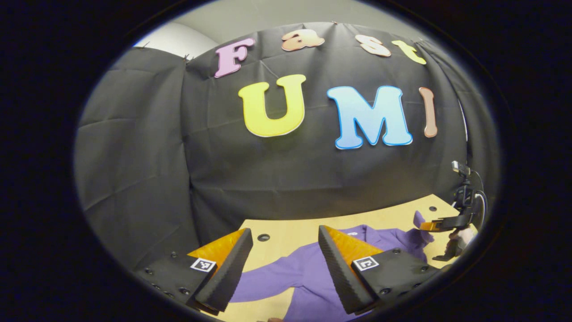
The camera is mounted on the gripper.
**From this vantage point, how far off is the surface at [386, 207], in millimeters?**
611mm

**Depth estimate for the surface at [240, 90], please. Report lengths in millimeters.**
716mm

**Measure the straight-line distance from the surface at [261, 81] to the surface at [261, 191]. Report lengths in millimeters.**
713mm

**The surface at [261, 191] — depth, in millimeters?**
702mm

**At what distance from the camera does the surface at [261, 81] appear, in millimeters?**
697mm

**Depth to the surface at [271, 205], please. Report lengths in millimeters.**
703mm

